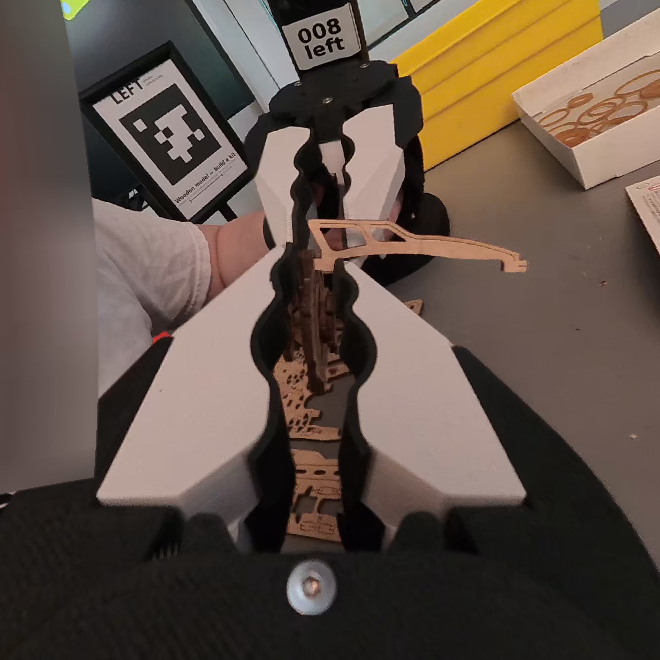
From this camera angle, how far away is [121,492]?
0.066 metres

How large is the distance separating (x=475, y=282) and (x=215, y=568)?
0.857ft

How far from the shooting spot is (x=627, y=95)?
0.342 m

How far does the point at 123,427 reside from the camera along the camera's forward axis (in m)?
0.076

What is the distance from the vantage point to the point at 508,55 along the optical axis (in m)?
0.390

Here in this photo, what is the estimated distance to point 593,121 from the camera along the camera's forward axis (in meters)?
0.343

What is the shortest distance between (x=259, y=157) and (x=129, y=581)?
0.188 metres

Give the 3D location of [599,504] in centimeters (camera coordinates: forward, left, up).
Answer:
(6.7, -4.0, -2.5)

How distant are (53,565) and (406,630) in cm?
4.6

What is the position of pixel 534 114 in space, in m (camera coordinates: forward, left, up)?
(0.414, -0.204, 0.219)

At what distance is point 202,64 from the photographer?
1.247m

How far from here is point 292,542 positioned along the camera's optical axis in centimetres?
21.7

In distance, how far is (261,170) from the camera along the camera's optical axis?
0.191 metres

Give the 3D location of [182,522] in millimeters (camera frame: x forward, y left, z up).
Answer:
(65, 23, -28)

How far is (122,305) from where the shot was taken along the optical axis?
0.353 m
